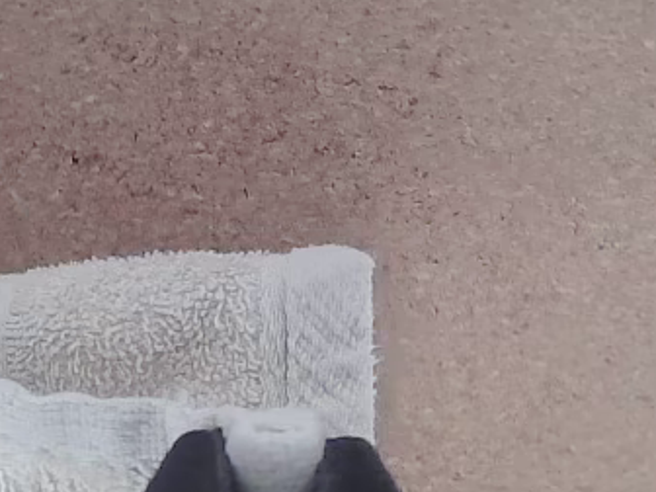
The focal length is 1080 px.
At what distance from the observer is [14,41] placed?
8.71 inches

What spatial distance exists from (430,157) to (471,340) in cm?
3.9

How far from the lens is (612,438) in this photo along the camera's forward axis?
21.9 centimetres

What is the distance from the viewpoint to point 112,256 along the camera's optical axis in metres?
0.22

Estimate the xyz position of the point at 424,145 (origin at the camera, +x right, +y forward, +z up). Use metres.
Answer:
(0.020, 0.223, 0.021)

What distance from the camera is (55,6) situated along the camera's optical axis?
222mm

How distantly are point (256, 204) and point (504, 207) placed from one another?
2.02 inches

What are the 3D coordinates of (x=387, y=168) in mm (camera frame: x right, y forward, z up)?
(12, 222, 16)

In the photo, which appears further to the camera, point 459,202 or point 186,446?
point 459,202

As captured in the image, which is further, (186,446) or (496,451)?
(496,451)

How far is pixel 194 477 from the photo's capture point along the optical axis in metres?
0.08

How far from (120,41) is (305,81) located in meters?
0.04

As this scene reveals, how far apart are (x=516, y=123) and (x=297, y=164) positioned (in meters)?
0.05

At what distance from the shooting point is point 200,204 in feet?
0.72

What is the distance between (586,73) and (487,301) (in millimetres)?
54

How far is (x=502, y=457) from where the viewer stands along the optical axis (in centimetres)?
21.7

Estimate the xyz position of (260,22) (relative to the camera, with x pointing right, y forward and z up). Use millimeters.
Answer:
(-14, 224, 47)

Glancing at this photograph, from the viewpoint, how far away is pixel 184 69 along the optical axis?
222mm

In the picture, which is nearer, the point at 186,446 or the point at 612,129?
the point at 186,446

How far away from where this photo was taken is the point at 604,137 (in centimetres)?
22.5

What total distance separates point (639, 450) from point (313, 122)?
0.10 meters
